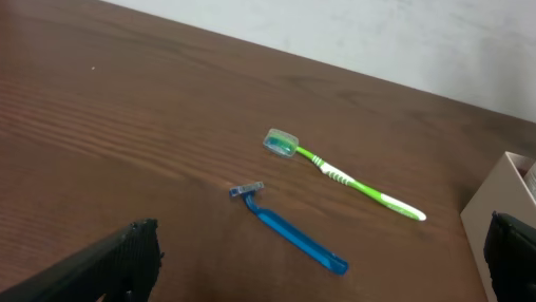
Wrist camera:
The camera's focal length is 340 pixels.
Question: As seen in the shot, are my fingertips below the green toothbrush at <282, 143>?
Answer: Yes.

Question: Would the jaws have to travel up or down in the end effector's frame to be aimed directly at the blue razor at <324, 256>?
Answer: In the end effector's frame, pointing straight at the blue razor at <324, 256> requires the gripper to move down.

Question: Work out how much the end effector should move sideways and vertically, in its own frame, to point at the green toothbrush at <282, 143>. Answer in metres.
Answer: To center the green toothbrush at <282, 143> on the tool axis, the gripper moves 0.036 m to the left and 0.122 m down.

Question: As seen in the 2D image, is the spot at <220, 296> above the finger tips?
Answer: No.

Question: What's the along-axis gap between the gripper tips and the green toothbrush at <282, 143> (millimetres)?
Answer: About 251 mm, forward only.

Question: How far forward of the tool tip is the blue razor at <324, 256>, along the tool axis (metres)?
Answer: Around 0.127 m forward.

